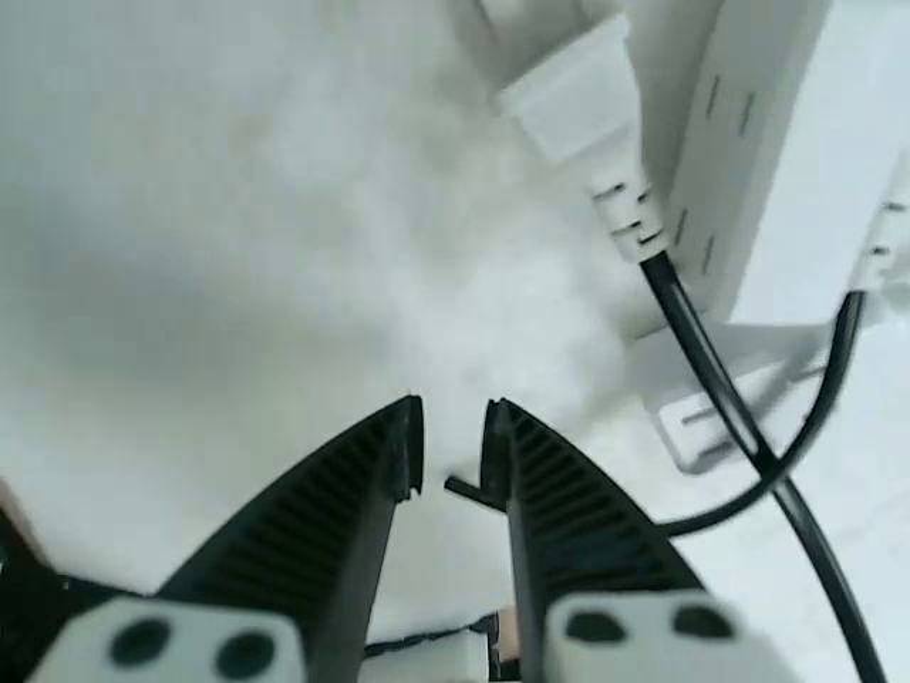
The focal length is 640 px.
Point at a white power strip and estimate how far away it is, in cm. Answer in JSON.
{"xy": [798, 134], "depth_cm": 8.9}
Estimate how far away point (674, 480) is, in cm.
18.0
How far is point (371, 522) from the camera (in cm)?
10.3
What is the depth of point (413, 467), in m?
0.127
